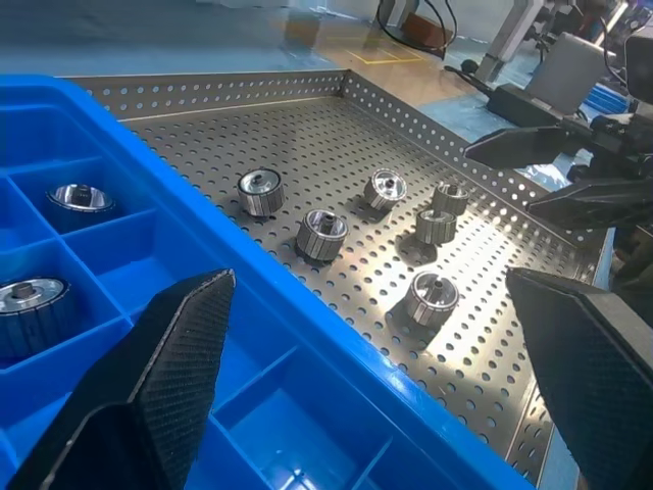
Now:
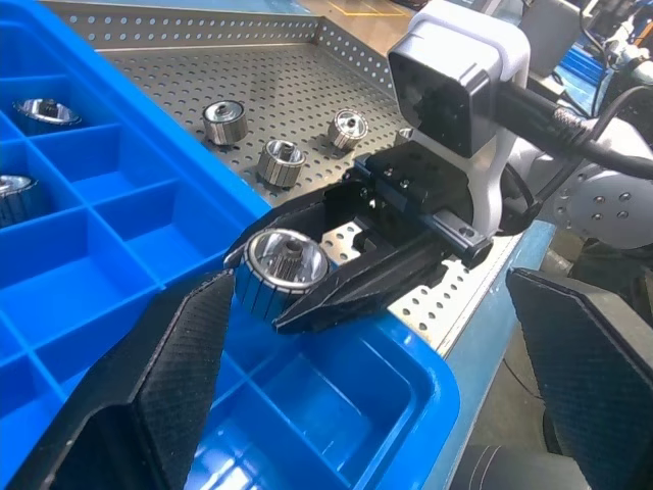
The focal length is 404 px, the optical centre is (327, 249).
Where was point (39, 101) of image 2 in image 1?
[72, 187]
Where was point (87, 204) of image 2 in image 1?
[124, 314]
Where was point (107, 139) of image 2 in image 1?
[143, 227]
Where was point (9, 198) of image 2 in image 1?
[40, 311]
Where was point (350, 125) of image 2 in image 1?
[388, 185]
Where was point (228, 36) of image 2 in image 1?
[255, 95]
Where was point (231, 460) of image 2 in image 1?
out of view
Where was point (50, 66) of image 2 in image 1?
[84, 148]
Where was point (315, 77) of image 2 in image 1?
[345, 131]
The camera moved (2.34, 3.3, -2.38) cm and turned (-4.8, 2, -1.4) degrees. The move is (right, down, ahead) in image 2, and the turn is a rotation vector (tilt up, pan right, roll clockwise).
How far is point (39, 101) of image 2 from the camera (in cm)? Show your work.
Same point in image 1: (72, 187)
Lens distortion: too large to triangulate
Depth ≈ 23.6 cm
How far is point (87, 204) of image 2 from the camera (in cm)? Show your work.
Same point in image 1: (124, 314)
Lens distortion: small
Without the rotation = (124, 314) rotated by (4.8, -2, 1.4) degrees = (107, 275)
Shift in y = 275 - 204 = 71 px
Pixels from centre = 275 - 249 = 26 px
Depth = (focal length · move down - pixels from centre · move ahead) / shift = (404 · 3.3 - 26 · (-2.38)) / 71 = (1333.2 - (-61.88)) / 71 = 1395.08 / 71 = 19.6 cm
